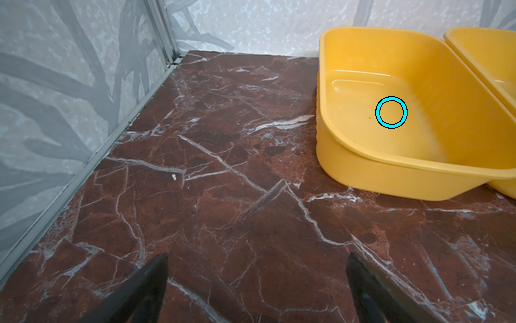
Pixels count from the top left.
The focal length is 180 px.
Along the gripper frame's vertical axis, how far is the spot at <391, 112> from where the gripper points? The end-effector-frame vertical offset from the gripper line to the spot at <391, 112> comes out to 3.1 centimetres up.
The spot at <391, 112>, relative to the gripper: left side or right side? From the hand's current position, the spot at <391, 112> is to the right.
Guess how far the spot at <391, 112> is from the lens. The image puts the spot at <391, 112> at a depth of 25.4 centimetres.
